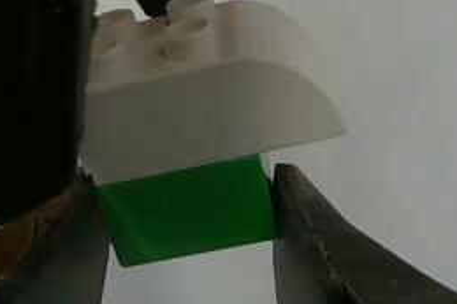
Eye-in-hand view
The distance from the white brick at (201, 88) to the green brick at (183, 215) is 1 inch.
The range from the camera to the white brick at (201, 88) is 5 inches.
